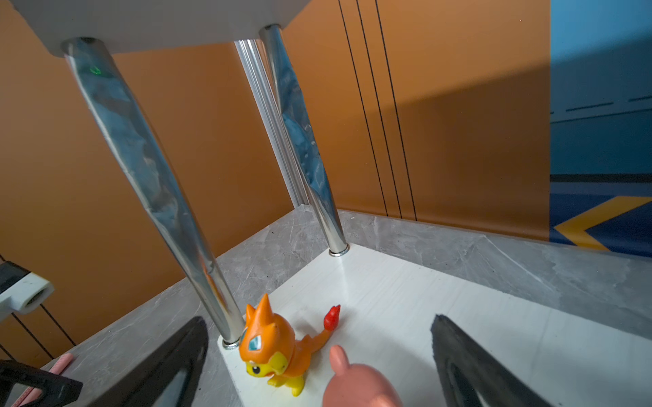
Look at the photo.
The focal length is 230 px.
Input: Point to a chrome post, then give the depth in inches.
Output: (159, 197), 8 in
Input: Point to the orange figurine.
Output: (272, 342)
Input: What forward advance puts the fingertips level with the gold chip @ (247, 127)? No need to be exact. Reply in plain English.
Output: I don't see the gold chip anywhere in the frame.
